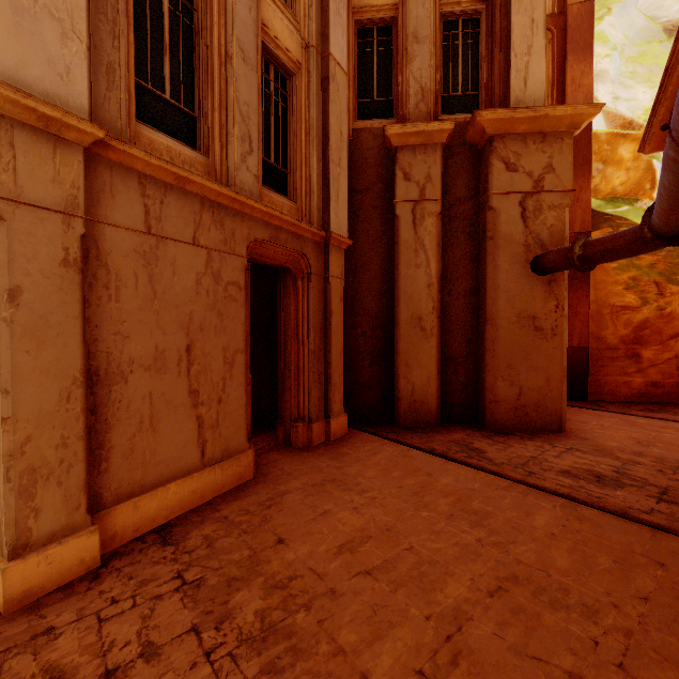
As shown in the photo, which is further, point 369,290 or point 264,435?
point 369,290

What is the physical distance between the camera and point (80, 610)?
10.0ft

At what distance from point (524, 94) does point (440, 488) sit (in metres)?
9.26

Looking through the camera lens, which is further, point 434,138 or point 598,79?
point 598,79

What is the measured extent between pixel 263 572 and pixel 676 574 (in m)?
4.21

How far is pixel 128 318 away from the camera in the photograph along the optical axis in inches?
161

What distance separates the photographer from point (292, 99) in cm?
717

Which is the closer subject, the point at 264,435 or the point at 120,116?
the point at 120,116

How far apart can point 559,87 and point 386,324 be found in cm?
1092

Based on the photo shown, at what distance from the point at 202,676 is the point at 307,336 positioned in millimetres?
5499

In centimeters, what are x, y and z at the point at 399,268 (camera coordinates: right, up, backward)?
(153, 181, -877)

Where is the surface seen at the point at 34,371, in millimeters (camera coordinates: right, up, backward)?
(-2848, -299, -3193)

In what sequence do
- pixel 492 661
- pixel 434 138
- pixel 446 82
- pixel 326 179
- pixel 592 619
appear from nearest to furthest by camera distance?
1. pixel 492 661
2. pixel 592 619
3. pixel 326 179
4. pixel 434 138
5. pixel 446 82

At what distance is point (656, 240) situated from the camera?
491 centimetres

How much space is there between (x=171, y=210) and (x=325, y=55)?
5.67 m

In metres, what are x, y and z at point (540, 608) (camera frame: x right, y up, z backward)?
(1.79, -2.41, -3.06)

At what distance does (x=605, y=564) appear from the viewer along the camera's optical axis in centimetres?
365

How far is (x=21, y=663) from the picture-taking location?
257cm

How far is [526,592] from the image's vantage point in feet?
10.7

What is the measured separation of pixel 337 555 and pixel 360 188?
27.5 ft

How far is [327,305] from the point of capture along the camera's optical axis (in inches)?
302

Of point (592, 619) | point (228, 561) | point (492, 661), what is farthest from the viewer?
point (228, 561)

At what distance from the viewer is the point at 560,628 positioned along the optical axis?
2867mm
